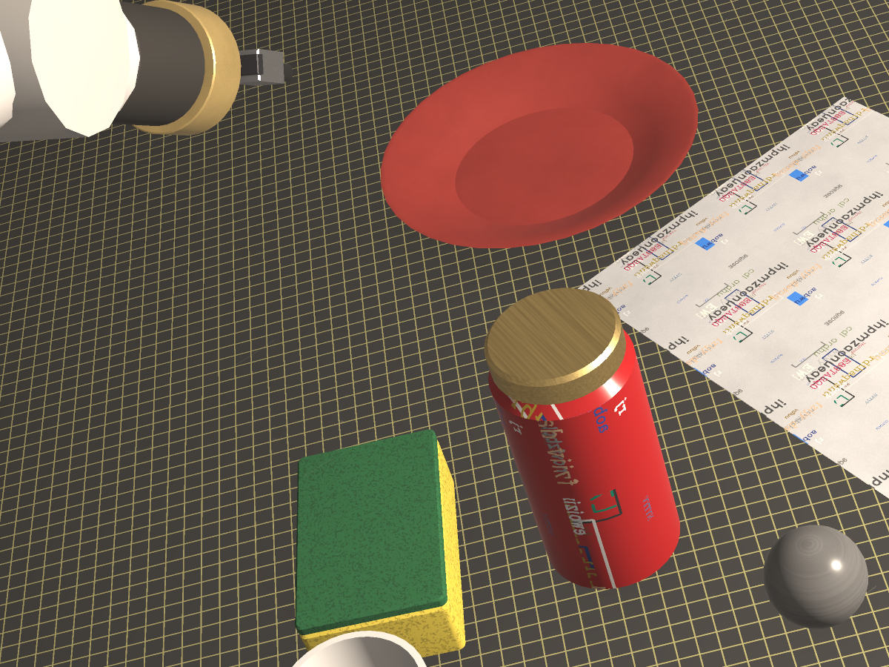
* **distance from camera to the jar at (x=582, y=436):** 74.8 cm
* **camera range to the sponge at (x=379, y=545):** 82.7 cm
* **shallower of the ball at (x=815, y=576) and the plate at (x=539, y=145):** The ball
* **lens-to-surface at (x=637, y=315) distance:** 95.4 cm
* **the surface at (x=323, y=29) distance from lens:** 125.5 cm
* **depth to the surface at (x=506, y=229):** 102.6 cm
